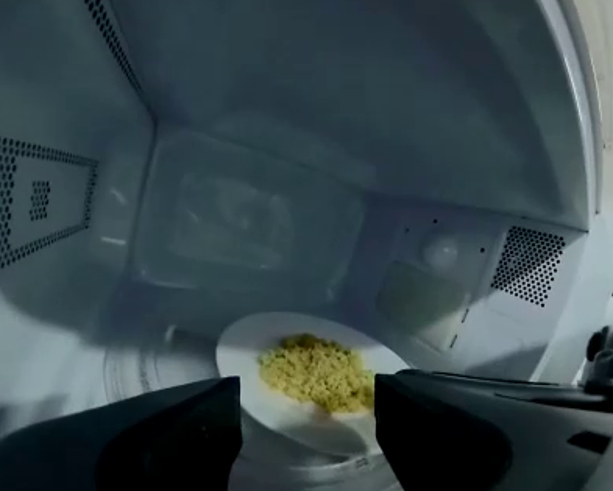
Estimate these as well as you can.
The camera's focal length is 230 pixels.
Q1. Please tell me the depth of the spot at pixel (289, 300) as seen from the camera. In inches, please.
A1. About 12.7 in

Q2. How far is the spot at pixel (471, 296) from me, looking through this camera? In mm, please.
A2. About 184 mm

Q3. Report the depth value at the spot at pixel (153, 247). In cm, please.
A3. About 24.2 cm

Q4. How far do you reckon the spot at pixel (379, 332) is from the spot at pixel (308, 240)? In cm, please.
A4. About 15.4 cm

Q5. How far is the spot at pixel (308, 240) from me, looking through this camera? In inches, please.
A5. About 12.8 in

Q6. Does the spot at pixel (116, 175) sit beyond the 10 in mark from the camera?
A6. No

